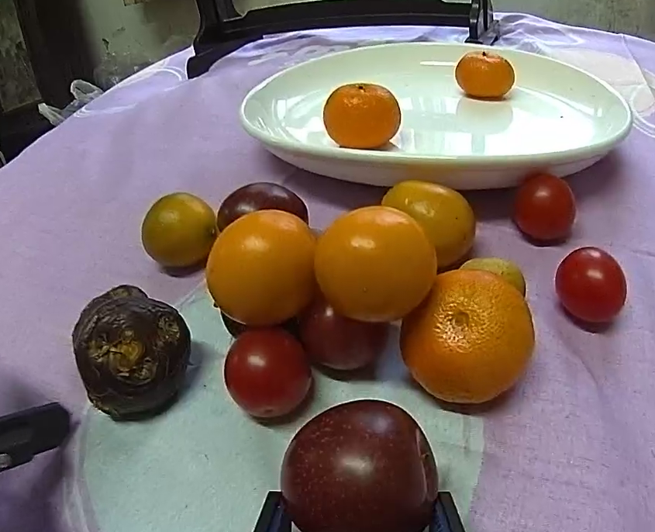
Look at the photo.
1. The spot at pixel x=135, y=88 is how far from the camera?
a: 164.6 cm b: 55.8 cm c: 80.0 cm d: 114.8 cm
b
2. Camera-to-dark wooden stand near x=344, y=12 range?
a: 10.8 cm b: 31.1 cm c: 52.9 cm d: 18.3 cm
c
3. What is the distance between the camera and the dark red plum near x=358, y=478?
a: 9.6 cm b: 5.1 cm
a
